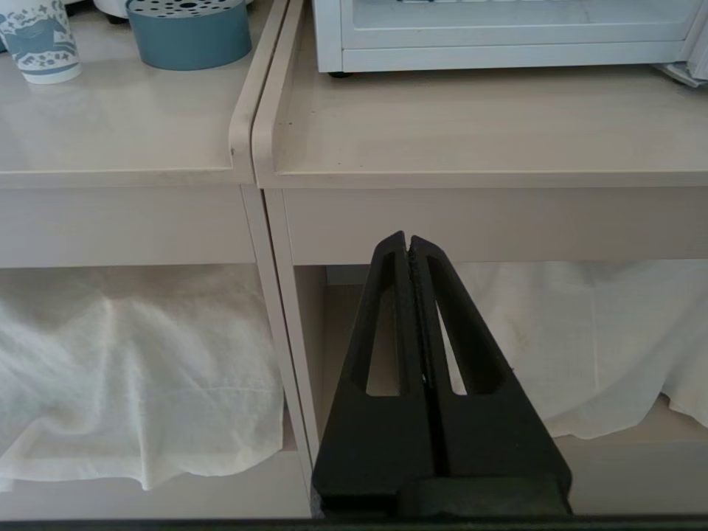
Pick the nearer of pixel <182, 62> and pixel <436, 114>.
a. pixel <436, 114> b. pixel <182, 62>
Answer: a. pixel <436, 114>
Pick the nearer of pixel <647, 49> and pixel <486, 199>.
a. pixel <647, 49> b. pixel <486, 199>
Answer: b. pixel <486, 199>
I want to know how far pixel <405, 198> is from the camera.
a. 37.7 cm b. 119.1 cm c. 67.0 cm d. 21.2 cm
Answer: a. 37.7 cm
